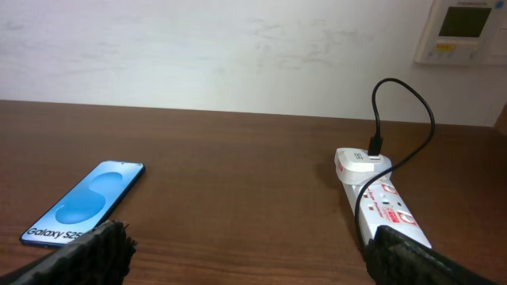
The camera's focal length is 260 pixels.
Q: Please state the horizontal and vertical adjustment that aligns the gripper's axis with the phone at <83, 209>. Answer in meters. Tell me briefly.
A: You'd move 0.211 metres left and 0.139 metres down.
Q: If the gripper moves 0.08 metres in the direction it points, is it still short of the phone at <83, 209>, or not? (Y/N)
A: Y.
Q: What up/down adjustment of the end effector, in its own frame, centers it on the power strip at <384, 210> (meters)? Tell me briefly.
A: You'd move 0.136 metres down.
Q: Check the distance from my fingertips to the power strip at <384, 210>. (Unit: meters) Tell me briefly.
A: About 0.278 metres straight-line.
